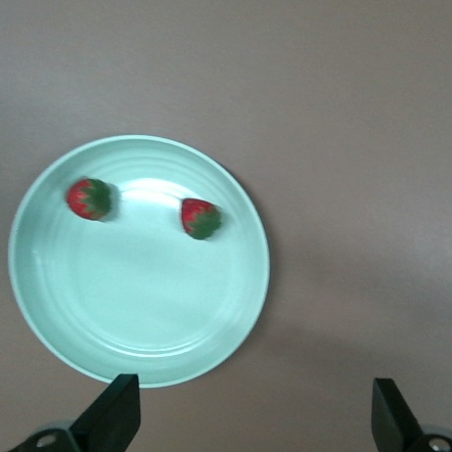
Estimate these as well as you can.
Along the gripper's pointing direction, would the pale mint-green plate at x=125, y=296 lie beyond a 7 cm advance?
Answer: yes
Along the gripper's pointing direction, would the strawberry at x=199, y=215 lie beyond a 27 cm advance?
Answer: no
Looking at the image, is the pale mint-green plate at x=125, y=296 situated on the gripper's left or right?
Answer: left
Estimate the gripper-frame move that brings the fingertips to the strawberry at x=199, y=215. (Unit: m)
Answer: 0.051 left; 0.076 up; 0.141 forward
